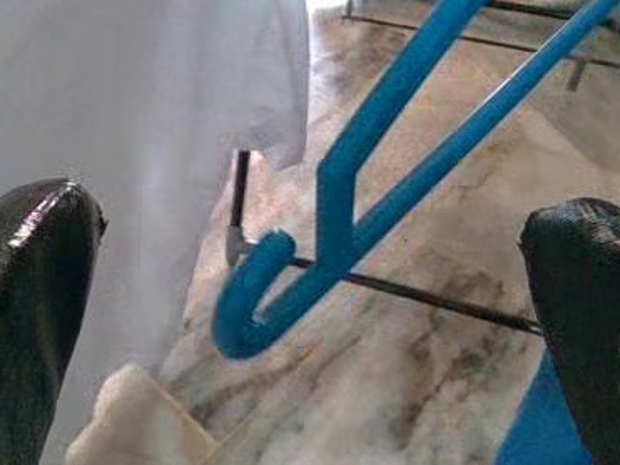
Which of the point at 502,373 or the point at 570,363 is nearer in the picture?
the point at 570,363

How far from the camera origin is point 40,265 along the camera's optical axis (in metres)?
0.076

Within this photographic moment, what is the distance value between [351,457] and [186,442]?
0.202 meters

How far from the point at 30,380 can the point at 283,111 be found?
0.503 metres

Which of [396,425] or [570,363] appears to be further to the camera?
[396,425]

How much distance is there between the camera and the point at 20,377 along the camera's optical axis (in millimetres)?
71

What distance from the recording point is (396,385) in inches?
35.22

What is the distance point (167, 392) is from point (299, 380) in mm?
172

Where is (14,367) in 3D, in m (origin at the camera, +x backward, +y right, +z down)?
(-0.069, -0.031, 0.014)

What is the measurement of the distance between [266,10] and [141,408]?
0.556 meters

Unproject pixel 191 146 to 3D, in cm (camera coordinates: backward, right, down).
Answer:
(-53.7, -9.6, -6.9)

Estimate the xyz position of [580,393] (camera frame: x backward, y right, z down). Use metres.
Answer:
(-0.093, 0.035, 0.021)

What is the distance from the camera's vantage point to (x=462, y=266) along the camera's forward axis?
1.101m

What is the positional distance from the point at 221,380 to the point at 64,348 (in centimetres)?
81.8

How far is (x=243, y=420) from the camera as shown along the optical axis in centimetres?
84.9

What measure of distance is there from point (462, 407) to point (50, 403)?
859 mm

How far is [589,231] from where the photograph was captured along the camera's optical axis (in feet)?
0.297

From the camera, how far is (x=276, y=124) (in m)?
0.567

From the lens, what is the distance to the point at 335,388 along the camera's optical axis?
88.7 centimetres

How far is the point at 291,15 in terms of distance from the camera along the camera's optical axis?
51.7cm
